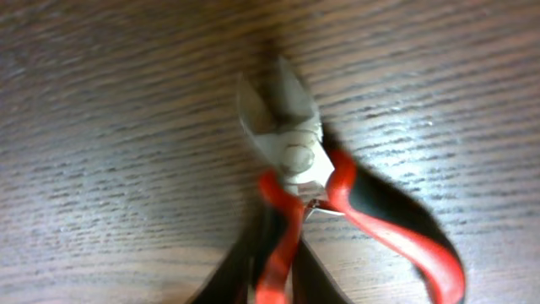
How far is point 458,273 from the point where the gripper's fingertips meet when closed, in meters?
0.07

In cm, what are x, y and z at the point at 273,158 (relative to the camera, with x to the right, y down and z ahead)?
(0.2, 0.2, 7.1)

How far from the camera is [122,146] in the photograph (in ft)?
0.25

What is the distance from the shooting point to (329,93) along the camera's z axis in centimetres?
6.6

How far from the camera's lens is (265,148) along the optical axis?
71mm

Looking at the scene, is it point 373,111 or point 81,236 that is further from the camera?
point 81,236

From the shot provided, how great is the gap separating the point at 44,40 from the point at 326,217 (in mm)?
87

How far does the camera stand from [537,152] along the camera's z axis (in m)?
0.07

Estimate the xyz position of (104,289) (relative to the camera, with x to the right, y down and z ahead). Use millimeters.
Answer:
(-68, 58, 113)

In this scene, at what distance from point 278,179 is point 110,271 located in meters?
0.08

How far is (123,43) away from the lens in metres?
0.06

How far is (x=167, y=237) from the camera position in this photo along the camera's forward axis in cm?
9.5

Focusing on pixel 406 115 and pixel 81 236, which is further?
pixel 81 236

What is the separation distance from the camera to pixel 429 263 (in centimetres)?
9.0

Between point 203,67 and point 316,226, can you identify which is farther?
point 316,226

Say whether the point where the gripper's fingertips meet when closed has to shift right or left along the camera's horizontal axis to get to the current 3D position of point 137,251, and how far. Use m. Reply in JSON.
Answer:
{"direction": "left", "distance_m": 0.047}

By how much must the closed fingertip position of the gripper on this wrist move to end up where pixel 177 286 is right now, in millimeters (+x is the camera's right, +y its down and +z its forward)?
(-36, 20, 16)

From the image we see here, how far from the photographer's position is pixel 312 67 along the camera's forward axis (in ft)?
0.21

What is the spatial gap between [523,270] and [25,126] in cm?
16.9

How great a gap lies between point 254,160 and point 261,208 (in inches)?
0.70

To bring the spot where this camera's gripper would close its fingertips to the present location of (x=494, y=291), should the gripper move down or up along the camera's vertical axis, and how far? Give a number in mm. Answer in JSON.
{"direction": "down", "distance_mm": 21}

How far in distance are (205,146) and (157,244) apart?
1.83 inches

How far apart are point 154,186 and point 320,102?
5.4cm

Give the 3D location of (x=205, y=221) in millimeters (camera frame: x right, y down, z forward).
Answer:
(-20, 23, 90)

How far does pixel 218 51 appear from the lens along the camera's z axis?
6.1 centimetres
